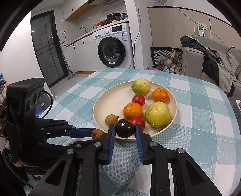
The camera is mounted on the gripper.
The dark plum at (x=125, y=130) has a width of 2.5 cm.
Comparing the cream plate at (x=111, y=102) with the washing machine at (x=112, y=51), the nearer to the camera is the cream plate.
